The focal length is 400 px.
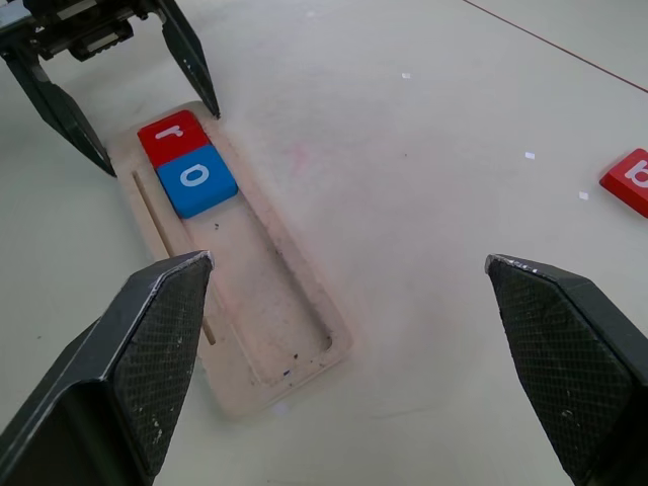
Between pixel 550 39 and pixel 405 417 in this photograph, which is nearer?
pixel 405 417

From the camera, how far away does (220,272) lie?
18.8 cm

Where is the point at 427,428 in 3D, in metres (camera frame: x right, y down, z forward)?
(0.039, 0.067, 0.143)

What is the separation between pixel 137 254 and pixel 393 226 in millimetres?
127

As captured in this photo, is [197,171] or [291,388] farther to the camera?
[197,171]

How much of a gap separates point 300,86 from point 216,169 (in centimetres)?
8.5

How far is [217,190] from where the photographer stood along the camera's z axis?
203mm

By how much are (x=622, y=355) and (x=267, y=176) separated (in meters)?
0.182

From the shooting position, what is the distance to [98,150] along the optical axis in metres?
0.211

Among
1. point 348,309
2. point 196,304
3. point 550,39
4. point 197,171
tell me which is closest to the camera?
point 196,304

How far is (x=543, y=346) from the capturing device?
77 millimetres

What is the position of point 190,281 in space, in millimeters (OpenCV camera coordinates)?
(-28, 9, 87)

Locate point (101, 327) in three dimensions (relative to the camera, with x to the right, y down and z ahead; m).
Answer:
(-0.035, 0.014, 0.063)

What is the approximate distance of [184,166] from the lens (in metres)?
0.210

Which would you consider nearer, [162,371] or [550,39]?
[162,371]

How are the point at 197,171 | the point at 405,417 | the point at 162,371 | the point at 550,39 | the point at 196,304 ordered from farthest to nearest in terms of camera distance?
the point at 550,39 > the point at 197,171 > the point at 405,417 > the point at 196,304 > the point at 162,371

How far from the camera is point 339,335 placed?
17.1 centimetres

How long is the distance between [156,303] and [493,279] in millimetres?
78

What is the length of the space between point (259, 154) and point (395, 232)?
0.089 meters

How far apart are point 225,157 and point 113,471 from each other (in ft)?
0.598

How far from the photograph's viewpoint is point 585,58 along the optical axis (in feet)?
0.832

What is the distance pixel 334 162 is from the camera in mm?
220

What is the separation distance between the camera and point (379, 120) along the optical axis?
23.5 centimetres
